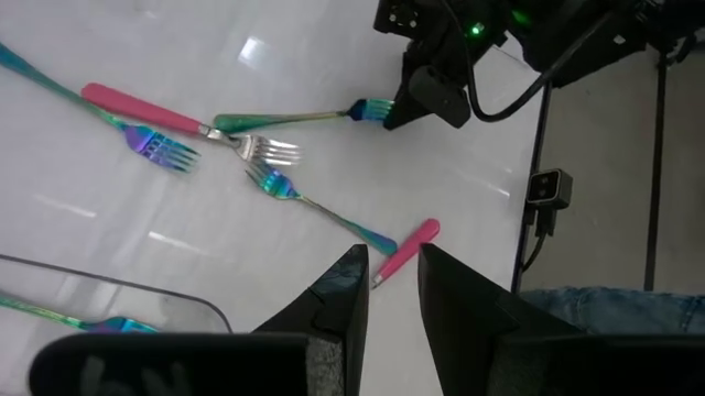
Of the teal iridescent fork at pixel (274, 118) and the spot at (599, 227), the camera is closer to the teal iridescent fork at pixel (274, 118).
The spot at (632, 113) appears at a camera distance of 206.7cm.
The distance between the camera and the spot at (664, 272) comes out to 191.9cm.
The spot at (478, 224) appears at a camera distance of 43.8cm.
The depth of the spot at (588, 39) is 24.5cm.
